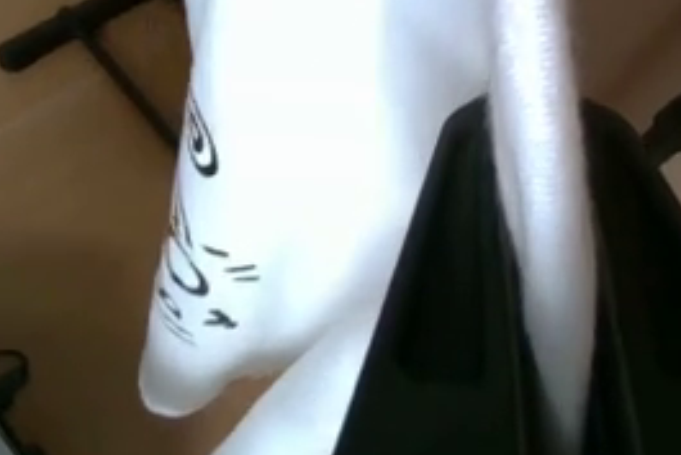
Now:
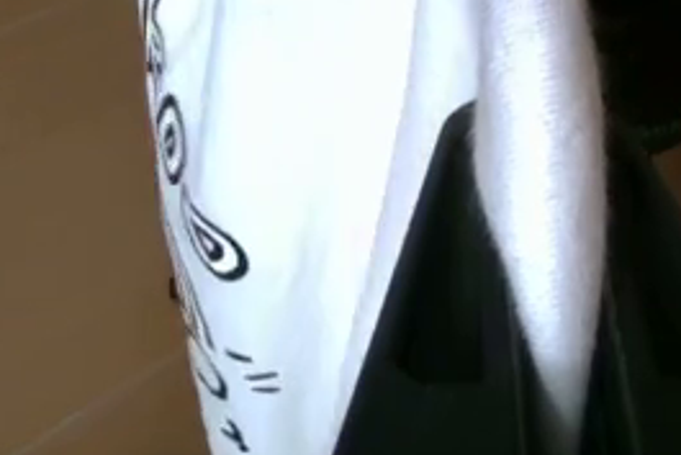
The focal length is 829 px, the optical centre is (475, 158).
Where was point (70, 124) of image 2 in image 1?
out of view
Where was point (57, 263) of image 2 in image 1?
out of view
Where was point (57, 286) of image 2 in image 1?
out of view
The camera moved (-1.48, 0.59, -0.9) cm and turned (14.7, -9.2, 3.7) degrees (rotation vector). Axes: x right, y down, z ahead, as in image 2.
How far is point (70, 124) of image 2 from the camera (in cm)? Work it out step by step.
Match in image 1: out of view, so can't triangulate
Depth ≈ 142.7 cm
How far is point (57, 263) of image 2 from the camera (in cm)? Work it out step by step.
Match in image 1: out of view, so can't triangulate
Depth ≈ 127.7 cm
